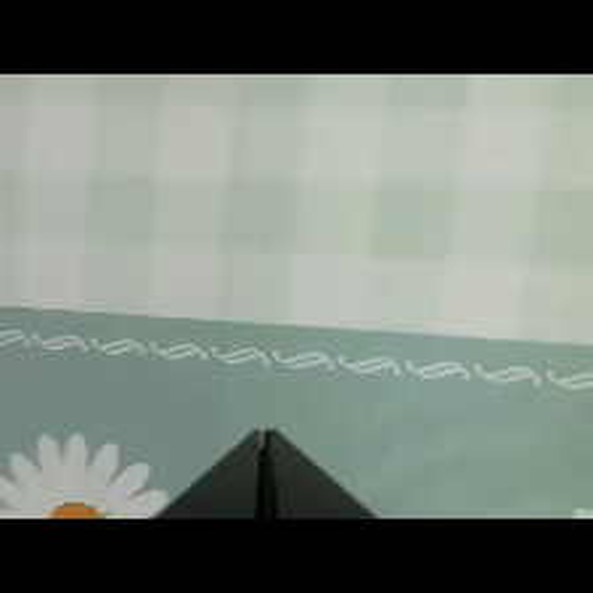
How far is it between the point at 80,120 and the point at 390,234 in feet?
0.603

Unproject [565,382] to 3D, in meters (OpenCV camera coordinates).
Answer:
(0.162, 0.028, 0.320)

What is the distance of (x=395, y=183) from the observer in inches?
12.61

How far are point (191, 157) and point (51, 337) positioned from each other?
0.135m

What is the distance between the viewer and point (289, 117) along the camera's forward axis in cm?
32.4

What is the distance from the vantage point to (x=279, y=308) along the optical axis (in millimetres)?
334

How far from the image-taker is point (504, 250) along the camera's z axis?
31.5cm

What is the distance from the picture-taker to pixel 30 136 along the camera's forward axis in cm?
34.8

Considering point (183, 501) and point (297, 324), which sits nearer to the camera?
point (183, 501)

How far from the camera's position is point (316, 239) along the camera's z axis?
32.9 cm

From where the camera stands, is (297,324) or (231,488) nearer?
(231,488)

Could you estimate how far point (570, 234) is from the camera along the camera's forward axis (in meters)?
0.310

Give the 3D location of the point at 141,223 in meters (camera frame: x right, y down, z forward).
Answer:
(-0.066, -0.060, 0.344)

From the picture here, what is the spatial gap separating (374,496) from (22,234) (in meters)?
0.253

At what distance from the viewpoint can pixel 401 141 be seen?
31.8 centimetres

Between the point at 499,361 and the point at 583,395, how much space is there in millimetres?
46

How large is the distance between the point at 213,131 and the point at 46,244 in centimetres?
11.7

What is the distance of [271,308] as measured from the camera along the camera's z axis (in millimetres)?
335

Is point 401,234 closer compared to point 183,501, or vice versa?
point 183,501

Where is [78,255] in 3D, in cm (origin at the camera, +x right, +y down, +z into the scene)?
(-10.4, -4.3, 35.0)

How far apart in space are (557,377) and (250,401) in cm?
16.5
